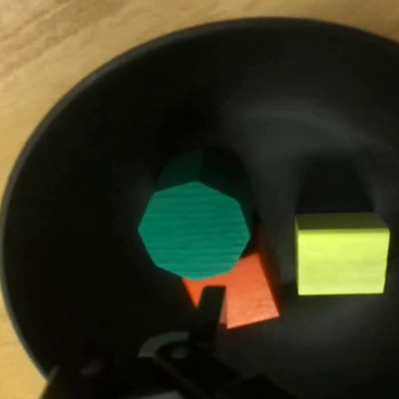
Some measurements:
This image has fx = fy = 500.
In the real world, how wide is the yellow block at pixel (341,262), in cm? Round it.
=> 3 cm
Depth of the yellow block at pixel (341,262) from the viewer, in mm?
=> 192 mm
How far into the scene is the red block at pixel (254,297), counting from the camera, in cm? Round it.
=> 20 cm
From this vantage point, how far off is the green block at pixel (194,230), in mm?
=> 173 mm
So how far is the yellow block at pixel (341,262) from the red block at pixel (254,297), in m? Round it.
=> 0.04 m
